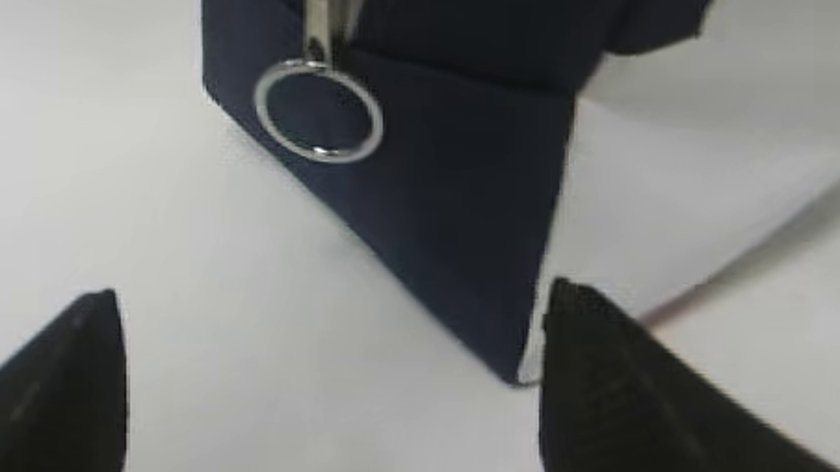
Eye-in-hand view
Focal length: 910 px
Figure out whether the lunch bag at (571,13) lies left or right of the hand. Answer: right
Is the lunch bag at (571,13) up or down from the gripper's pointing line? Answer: up
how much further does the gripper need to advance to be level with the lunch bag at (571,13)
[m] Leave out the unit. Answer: 0.064
